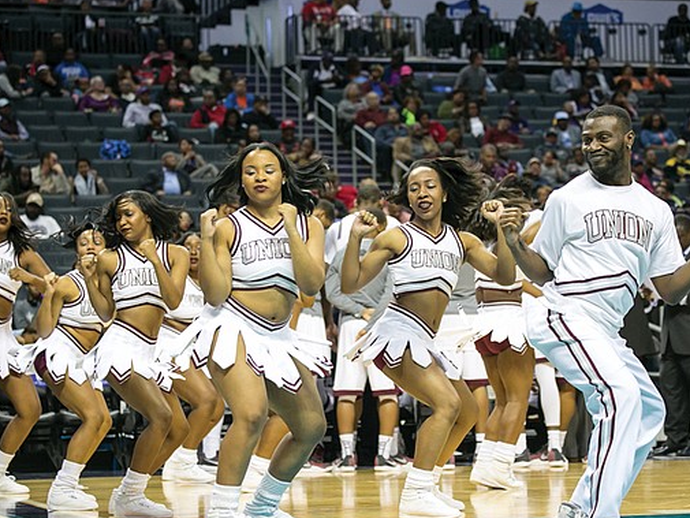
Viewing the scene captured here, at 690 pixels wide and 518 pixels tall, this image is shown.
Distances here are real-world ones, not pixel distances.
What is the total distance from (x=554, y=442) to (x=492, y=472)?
6.43ft

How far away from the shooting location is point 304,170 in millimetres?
6946

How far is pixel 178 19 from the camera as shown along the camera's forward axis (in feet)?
71.2

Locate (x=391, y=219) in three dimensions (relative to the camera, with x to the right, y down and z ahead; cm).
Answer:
(37, -31, 1103)

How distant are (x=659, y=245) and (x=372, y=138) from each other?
42.5 feet

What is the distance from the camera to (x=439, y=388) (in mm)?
7308

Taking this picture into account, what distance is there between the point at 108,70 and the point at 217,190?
13.4 meters

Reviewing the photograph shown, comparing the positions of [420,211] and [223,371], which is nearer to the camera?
[223,371]

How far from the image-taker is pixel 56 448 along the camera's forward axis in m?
11.8

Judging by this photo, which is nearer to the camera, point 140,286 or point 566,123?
point 140,286

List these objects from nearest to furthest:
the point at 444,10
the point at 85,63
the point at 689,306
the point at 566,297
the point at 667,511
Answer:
the point at 566,297, the point at 667,511, the point at 689,306, the point at 85,63, the point at 444,10

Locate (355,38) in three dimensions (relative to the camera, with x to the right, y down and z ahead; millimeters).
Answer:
(178, -3570, 22570)

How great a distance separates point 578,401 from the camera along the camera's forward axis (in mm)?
11556

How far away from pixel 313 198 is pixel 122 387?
1.76m

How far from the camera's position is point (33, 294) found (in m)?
12.6

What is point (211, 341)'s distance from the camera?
6.34 meters

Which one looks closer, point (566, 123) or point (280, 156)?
point (280, 156)

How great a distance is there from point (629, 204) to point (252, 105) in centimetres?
1440

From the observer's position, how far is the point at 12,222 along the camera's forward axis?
9.58 metres

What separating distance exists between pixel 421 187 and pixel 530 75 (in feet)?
52.7

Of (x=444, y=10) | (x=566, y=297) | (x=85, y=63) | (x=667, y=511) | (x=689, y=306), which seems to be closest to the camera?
(x=566, y=297)

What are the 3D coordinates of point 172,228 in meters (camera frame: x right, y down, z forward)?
(-1.02, -0.18, 8.24)

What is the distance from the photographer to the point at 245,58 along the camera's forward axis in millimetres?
23279
